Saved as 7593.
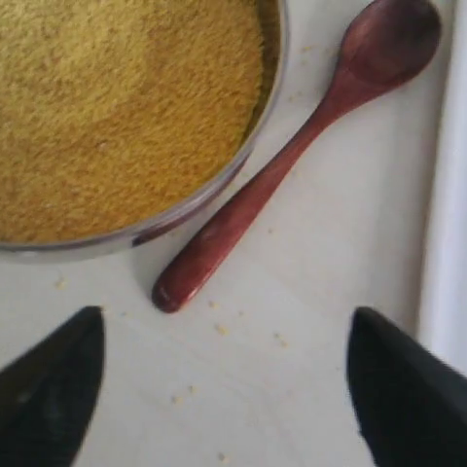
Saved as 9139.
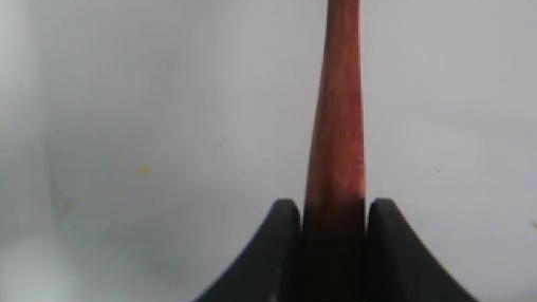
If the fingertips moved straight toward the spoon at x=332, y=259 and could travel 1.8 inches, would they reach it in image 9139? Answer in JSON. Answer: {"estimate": true}
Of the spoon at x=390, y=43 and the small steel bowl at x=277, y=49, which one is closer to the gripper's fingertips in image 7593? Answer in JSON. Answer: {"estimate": "small steel bowl"}
